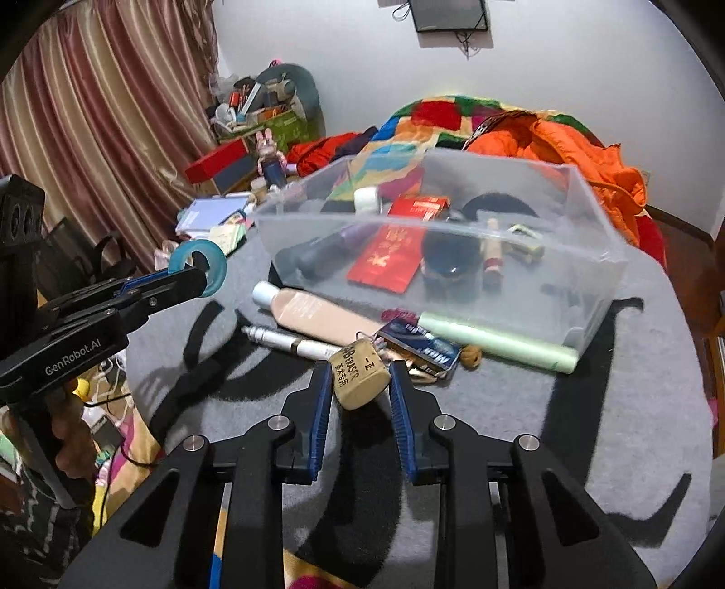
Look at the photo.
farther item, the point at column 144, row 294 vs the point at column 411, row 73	the point at column 411, row 73
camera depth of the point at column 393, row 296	0.193 m
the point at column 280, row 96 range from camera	1.450 m
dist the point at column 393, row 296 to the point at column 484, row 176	0.161 m
